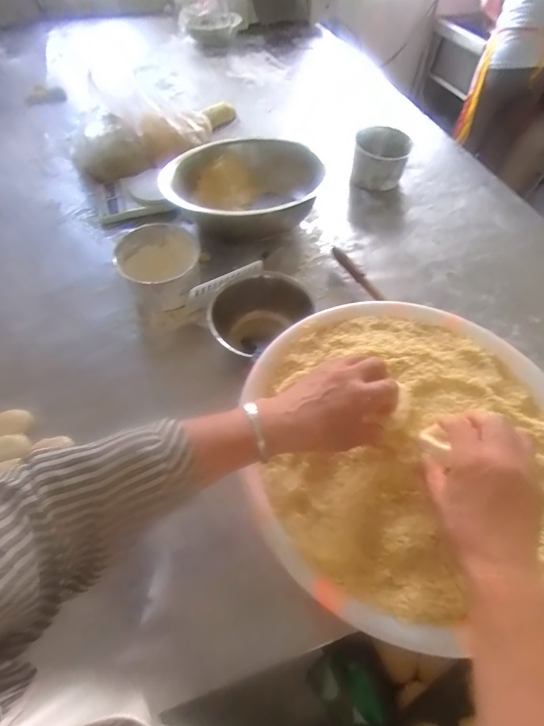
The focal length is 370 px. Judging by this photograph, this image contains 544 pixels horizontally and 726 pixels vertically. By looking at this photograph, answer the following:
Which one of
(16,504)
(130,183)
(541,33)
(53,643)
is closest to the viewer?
(16,504)

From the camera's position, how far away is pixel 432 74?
2.12m

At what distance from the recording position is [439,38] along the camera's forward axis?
77.49 inches

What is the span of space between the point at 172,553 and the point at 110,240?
66.2 centimetres

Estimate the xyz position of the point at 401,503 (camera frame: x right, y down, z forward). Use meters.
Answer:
(0.141, 0.153, 0.398)

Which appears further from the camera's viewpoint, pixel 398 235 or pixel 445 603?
pixel 398 235

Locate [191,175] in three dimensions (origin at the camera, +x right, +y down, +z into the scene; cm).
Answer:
(-19.0, -44.3, 86.3)

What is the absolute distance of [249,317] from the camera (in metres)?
0.69

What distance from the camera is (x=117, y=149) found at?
867mm

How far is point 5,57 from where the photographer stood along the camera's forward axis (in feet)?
4.51

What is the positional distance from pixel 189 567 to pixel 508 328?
27.09 inches

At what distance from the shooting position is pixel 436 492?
0.34 meters

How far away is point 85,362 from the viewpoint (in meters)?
0.64

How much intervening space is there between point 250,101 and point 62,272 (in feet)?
3.24

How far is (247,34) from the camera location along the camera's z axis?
4.671 ft

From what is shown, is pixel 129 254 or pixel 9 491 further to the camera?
pixel 129 254

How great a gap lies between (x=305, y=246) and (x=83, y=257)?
18.52 inches

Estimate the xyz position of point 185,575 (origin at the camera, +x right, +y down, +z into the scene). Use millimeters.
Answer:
(-111, 273, 470)

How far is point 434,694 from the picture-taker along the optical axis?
1.295 ft

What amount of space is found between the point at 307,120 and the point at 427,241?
0.98 metres

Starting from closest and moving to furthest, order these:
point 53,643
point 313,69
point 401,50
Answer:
point 53,643, point 313,69, point 401,50

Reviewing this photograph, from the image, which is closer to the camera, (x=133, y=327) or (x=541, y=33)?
(x=133, y=327)

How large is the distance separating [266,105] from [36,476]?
4.856 feet
